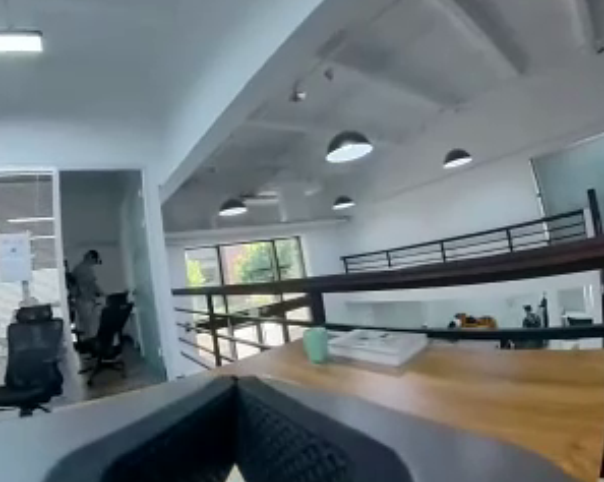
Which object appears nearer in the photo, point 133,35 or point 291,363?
point 291,363

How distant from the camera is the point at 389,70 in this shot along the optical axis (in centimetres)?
447.7

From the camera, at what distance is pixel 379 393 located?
67.7cm

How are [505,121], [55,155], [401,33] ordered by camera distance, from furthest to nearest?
[505,121] > [401,33] > [55,155]

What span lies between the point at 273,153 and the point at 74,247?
4456mm

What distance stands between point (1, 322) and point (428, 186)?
8.000m

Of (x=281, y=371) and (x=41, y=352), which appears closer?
(x=281, y=371)

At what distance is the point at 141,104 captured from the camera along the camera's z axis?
300.7 centimetres

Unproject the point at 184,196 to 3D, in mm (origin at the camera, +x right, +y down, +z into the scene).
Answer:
(-2446, -940, 6003)

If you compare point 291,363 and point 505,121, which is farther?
point 505,121

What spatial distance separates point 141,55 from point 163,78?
1.211 feet

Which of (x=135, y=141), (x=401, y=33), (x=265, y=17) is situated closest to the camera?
(x=265, y=17)

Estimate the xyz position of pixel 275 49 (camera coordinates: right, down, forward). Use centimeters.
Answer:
(-10.8, -100.3, 144.1)

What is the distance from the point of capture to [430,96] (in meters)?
5.517

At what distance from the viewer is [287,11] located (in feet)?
4.368

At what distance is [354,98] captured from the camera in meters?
5.054

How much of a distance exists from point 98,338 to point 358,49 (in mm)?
5001

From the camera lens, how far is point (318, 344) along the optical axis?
91.7 cm

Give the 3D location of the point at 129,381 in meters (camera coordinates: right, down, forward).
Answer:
(-1.948, 1.681, 3.024)

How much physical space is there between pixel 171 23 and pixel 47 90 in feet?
4.974

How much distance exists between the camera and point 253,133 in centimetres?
541.2

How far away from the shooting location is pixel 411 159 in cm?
718.8

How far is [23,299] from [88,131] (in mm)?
1860
